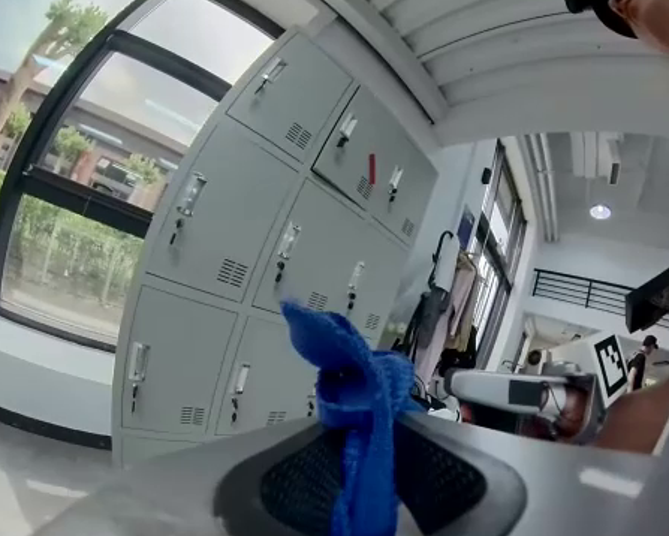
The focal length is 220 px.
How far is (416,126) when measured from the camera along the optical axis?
5.180 feet

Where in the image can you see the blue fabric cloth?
(355, 419)

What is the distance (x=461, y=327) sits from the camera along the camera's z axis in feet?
4.493

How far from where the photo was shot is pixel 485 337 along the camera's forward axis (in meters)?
3.623

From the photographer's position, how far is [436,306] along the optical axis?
1464 millimetres

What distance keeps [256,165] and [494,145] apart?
11.213 feet

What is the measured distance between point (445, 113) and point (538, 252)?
511.6cm

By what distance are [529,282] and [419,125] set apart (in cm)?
501.4

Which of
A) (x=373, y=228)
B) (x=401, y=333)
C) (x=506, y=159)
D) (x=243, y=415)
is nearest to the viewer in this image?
(x=243, y=415)

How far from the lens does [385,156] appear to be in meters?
0.855

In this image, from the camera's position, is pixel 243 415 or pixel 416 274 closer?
pixel 243 415

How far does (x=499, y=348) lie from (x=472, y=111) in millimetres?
4451

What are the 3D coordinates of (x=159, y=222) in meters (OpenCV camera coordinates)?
(-0.424, -0.119, 0.485)

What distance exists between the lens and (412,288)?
146.7cm

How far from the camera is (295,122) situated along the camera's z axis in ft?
2.120

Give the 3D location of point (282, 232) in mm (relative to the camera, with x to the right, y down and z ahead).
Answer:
(-155, -105, 669)

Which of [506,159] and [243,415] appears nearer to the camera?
[243,415]

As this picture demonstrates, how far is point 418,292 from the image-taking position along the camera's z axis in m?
1.492
